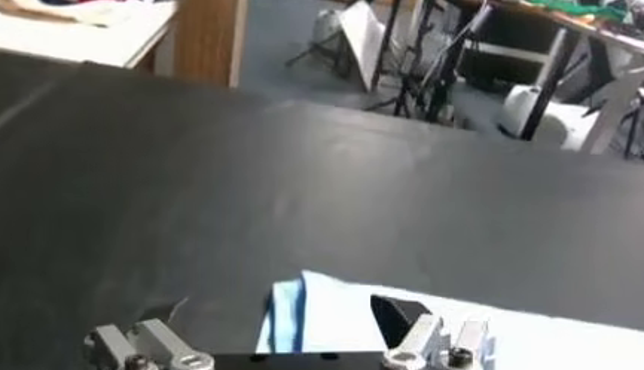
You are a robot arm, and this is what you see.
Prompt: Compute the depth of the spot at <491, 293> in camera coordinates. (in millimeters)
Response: Approx. 342 millimeters

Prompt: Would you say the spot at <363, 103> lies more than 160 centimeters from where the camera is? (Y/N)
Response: Y

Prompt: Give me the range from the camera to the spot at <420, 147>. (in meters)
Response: Approx. 0.523 meters

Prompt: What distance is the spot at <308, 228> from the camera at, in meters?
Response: Approx. 0.354 meters

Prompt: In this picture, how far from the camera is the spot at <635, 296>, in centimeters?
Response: Approx. 38.1 centimeters

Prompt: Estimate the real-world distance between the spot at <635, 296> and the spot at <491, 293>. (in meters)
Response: Approx. 0.121 meters

